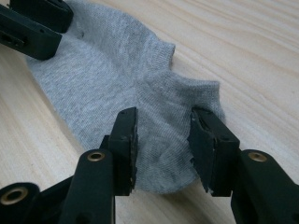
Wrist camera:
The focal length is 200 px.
distance camera to the spot at (292,99):
0.120 metres
depth at the spot at (120,156):
0.071 metres
the spot at (282,100) range from camera:
0.120 metres
sensor-to-sock near (107,70) distance:
0.131 metres
camera depth of the spot at (192,21):
0.157 metres
camera depth of the spot at (178,13):
0.164 metres
the spot at (174,96) depth (from camera):
0.098 metres
point-to-point distance the spot at (292,99)–the spot at (174,96):
0.075 metres
